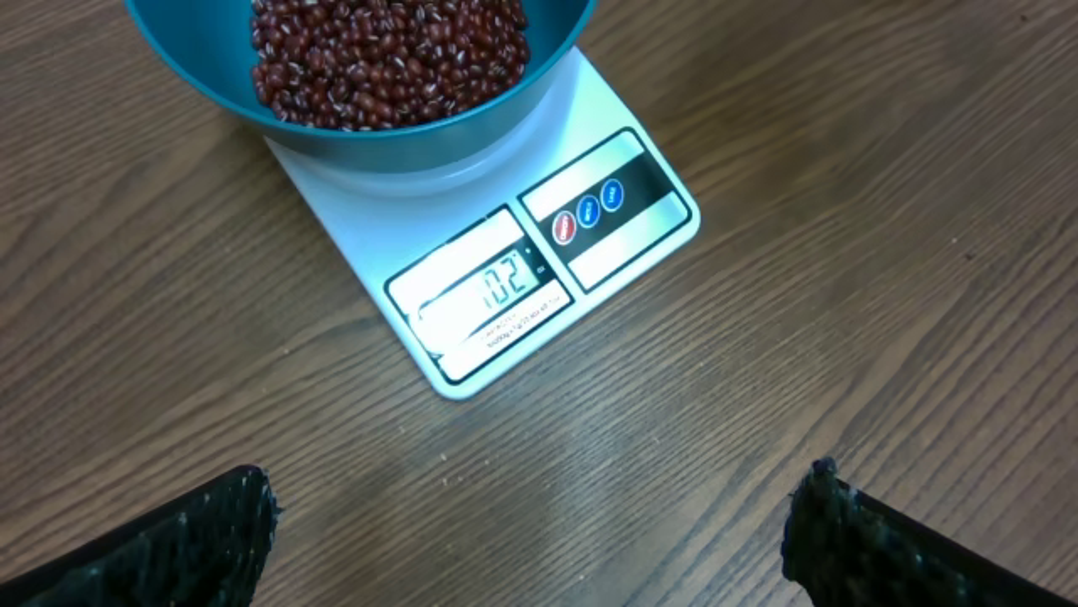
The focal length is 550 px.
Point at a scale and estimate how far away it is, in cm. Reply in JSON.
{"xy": [496, 241], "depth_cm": 25.0}
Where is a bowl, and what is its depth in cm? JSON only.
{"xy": [196, 31], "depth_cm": 20.3}
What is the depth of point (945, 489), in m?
0.261
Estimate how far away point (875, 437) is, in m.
0.264
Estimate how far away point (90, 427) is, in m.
0.237
